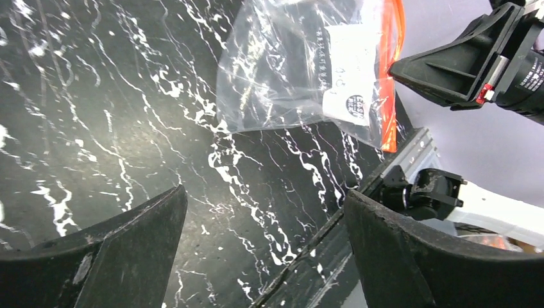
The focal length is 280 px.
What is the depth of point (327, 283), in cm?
47.9
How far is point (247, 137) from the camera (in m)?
0.437
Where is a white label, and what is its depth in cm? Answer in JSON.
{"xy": [348, 99], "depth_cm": 30.1}
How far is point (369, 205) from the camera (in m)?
0.110
